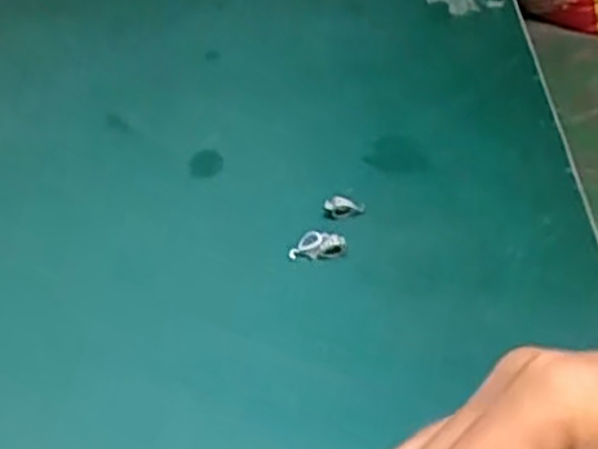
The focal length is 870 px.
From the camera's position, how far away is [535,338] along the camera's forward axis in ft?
1.141

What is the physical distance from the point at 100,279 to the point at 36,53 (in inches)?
8.34

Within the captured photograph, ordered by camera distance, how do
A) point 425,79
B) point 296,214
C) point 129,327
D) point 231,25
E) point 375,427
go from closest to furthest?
point 375,427, point 129,327, point 296,214, point 425,79, point 231,25

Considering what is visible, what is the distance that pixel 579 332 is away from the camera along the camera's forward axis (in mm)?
344

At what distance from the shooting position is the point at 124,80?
0.504 m

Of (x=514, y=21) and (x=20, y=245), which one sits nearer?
(x=20, y=245)

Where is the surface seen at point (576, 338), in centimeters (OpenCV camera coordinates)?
(11.1, 4.6, 34.4)

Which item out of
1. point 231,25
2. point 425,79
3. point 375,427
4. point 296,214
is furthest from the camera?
point 231,25

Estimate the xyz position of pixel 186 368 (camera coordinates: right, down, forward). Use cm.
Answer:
(-4.5, 5.8, 35.0)

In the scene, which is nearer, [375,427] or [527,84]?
[375,427]

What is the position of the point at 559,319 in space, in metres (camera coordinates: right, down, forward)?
(0.105, 0.038, 0.349)

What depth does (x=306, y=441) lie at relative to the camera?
322 millimetres

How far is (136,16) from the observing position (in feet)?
1.835

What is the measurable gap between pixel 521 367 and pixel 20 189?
294 mm

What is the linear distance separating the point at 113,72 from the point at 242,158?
4.85 inches

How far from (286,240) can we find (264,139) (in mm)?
82

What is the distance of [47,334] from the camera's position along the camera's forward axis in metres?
0.362

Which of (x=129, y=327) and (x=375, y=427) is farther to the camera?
(x=129, y=327)

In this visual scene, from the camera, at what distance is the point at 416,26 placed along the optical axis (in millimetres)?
526

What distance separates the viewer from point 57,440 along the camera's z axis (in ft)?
1.051

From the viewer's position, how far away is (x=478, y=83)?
0.481 meters

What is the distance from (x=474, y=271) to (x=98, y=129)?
0.214m

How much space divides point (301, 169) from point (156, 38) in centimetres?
16.1
